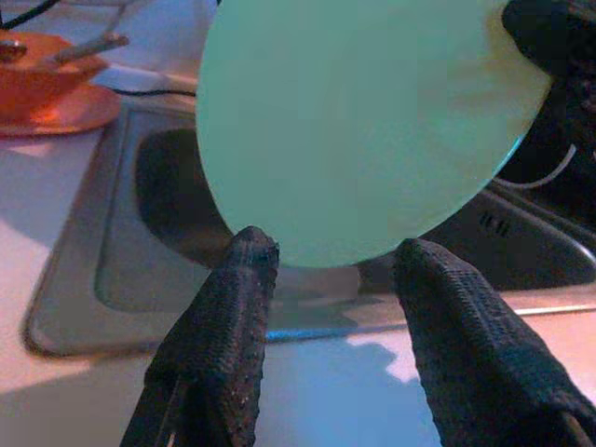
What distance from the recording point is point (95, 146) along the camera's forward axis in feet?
1.114

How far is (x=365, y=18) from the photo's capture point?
19.2cm

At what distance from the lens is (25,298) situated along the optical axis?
0.547ft

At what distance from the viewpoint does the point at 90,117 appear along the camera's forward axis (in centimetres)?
37.5

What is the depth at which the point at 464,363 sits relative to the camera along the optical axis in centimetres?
6.4

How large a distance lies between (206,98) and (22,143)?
0.191 metres

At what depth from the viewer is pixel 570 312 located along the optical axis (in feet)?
1.012

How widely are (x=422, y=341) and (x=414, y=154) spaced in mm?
104

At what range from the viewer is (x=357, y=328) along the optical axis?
0.200m

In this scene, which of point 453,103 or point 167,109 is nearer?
point 453,103

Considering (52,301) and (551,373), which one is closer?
(551,373)

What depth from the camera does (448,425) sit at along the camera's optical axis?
0.217 ft

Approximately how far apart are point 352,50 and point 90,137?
28.0cm

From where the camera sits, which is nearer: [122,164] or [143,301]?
[143,301]

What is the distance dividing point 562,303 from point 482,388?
318 millimetres

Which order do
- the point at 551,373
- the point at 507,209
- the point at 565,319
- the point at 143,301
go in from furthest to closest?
the point at 507,209, the point at 565,319, the point at 143,301, the point at 551,373

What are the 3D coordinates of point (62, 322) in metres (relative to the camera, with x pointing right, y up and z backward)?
(-0.103, -0.040, -0.159)

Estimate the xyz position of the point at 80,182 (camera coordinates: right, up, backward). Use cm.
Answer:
(-16.7, 3.5, -28.0)

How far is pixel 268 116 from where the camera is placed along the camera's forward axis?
0.216 meters

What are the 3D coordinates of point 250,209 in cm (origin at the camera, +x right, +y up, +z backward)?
(-2.9, 1.1, -20.8)

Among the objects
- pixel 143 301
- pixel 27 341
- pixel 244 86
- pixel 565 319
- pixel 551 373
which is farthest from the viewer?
pixel 565 319

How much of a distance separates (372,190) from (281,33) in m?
0.118

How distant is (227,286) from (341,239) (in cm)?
11.0
